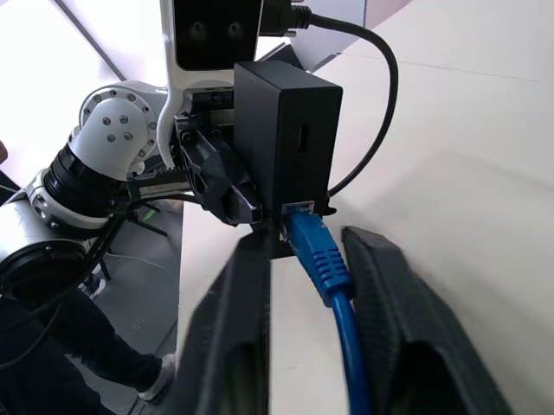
> Roughly how far is pixel <81, 217> from pixel <528, 334> in the actual scene?
11.3 in
> Roughly how far is pixel <61, 157> from pixel <541, 197> in the actual scene?
12.5 in
> Roughly how far is pixel <209, 59> from pixel <61, 226> in the actual scene?
7.3 in
> I'd like the distance from the camera to pixel <209, 59>.
6.1 in
> Of pixel <541, 197> and pixel <528, 334>, which lies nearer to the camera?
pixel <528, 334>
> I'd like to know which is nearer the camera: pixel <437, 262> or pixel <61, 226>.
pixel <437, 262>
> If I'm looking through this camera, how far away is pixel <61, 157>?
9.6 in
> Estimate how far from the lens pixel <81, 217> is.
10.1 in
